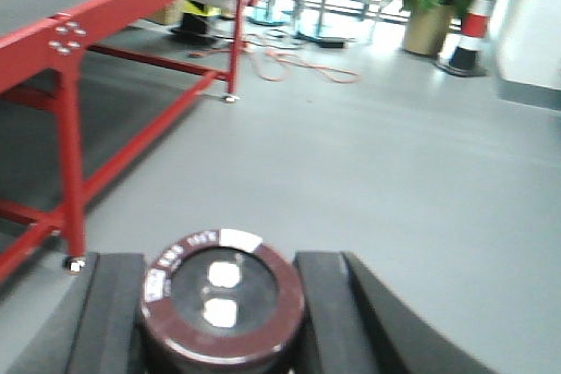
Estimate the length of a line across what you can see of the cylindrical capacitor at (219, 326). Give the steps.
Real size ≈ 2.6 cm
Endpoints: (144, 326), (299, 326)
Apparent size = 299 - 144 = 155 px
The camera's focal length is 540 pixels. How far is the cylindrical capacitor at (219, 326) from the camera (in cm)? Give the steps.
Depth = focal length × real size / apparent size = 540 × 2.6 / 155 = 9.1 cm
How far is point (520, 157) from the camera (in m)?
2.50
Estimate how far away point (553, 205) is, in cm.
215.9
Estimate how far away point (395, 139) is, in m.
2.56
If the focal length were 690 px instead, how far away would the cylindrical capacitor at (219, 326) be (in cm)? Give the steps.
Depth = focal length × real size / apparent size = 690 × 2.6 / 155 = 11.6 cm
